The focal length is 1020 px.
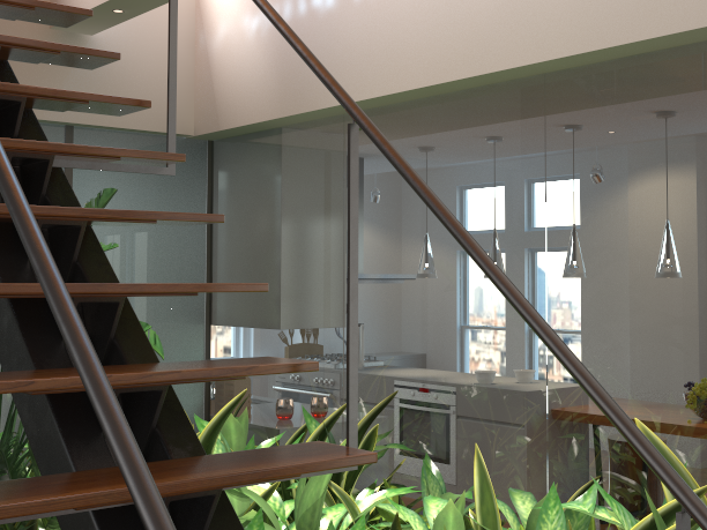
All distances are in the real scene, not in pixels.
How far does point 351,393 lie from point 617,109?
67.6 inches

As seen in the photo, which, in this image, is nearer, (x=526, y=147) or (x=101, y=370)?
(x=101, y=370)

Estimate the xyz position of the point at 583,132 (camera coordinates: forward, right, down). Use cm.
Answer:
(347, 79, -46)

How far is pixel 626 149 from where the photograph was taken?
3.33 m

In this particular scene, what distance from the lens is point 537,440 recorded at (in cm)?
363

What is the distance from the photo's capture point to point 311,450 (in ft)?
6.76

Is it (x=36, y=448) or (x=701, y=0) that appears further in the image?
(x=701, y=0)

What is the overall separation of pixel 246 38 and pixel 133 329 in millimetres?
2963

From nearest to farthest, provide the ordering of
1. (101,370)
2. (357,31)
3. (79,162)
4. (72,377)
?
(101,370) < (72,377) < (79,162) < (357,31)

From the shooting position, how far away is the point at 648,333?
325cm

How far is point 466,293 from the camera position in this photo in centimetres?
393

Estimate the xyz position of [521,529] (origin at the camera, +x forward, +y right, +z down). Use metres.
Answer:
(2.87, 0.47, 0.74)

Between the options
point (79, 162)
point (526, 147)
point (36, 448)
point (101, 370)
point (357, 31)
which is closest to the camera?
point (101, 370)

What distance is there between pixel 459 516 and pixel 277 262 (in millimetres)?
2280

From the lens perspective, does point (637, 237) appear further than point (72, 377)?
Yes

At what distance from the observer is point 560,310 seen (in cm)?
355

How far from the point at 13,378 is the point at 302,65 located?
2952mm

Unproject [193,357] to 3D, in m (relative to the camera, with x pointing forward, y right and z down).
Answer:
(5.45, -0.83, 0.48)

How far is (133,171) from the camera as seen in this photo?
2.69 m

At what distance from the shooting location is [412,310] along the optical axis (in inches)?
165

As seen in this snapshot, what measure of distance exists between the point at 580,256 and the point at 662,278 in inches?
13.6

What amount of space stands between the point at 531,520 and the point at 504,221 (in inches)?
44.9

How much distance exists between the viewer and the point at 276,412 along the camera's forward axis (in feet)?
16.3
